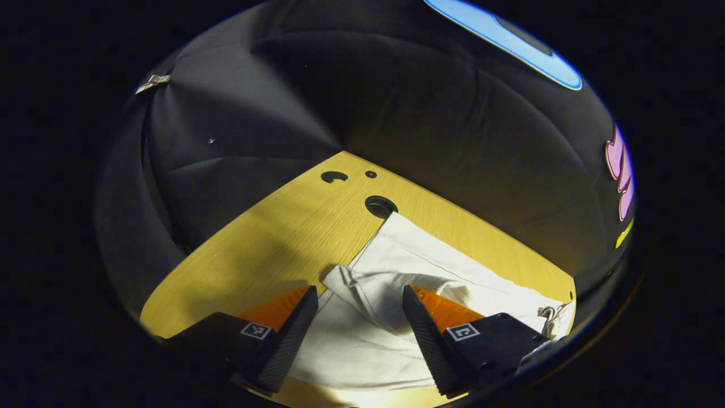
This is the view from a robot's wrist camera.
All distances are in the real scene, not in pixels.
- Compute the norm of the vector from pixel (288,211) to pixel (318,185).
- About 8.2 centimetres.
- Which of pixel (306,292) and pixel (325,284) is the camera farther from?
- Pixel (325,284).
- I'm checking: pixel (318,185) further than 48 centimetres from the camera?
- No.
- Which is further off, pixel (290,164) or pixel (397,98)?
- Pixel (290,164).
